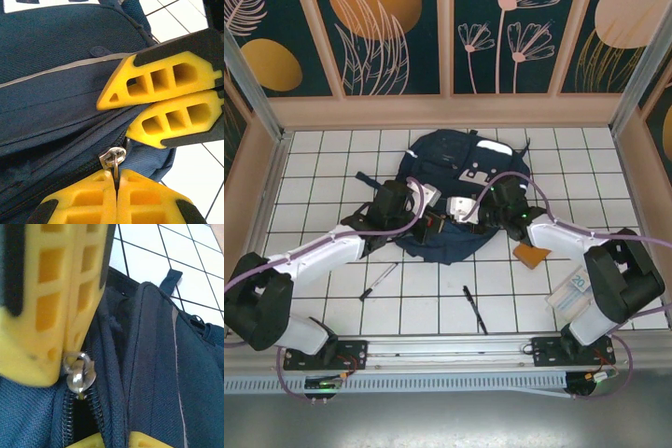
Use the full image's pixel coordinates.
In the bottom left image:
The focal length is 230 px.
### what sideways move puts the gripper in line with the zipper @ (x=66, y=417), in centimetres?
1.8 cm to the left

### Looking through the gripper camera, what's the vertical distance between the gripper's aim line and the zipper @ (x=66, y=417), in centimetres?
1.9 cm up

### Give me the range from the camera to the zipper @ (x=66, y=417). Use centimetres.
Approx. 8.0 cm

